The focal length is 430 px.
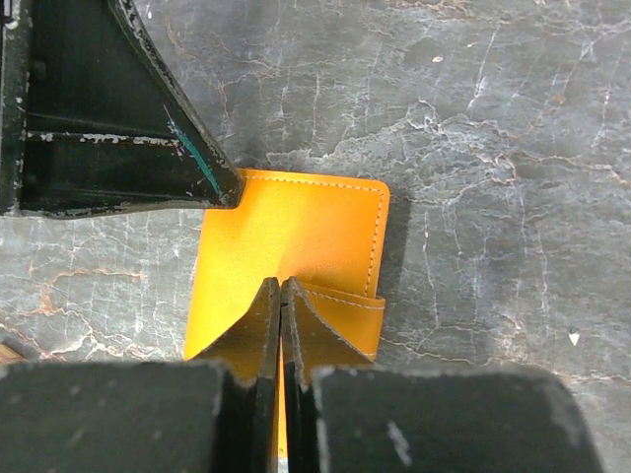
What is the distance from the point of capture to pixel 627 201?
0.468 ft

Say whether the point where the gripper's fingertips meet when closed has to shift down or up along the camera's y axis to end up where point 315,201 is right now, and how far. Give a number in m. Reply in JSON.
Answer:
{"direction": "up", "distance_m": 0.030}

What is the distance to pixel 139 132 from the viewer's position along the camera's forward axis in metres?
0.130

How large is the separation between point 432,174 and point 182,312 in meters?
0.124

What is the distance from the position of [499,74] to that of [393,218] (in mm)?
63

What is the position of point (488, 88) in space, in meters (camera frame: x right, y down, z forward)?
(0.062, -0.054, 0.158)

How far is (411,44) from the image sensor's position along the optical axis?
168 millimetres

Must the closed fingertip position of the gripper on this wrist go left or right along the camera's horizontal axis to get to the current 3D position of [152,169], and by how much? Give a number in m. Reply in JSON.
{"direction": "left", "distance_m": 0.042}

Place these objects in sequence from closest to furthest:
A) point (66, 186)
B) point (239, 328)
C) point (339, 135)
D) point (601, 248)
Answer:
point (239, 328) < point (66, 186) < point (601, 248) < point (339, 135)

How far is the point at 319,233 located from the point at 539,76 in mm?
94

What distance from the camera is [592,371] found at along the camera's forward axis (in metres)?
0.142

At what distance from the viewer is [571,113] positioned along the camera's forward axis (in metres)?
0.149

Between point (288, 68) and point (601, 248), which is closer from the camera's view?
point (601, 248)

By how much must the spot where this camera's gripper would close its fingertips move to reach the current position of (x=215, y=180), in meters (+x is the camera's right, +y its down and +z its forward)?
(-0.025, -0.038, 0.005)

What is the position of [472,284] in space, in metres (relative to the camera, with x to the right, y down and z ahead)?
(0.056, 0.017, 0.156)

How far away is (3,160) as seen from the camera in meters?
0.098

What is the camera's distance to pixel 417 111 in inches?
6.53

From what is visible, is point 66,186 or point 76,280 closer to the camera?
point 66,186

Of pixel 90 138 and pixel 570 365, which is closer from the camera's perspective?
pixel 90 138

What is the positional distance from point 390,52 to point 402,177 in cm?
5.1

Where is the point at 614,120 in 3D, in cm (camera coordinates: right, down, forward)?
(9.8, -3.8, 14.5)

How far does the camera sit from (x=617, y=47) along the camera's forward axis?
0.481 feet

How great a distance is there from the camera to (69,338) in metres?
0.215

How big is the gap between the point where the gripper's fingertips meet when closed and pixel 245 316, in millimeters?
45

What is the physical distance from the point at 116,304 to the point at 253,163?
0.328ft

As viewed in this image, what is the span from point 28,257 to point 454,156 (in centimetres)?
22.8

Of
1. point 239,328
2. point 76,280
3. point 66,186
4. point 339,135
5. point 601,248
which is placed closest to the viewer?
point 239,328
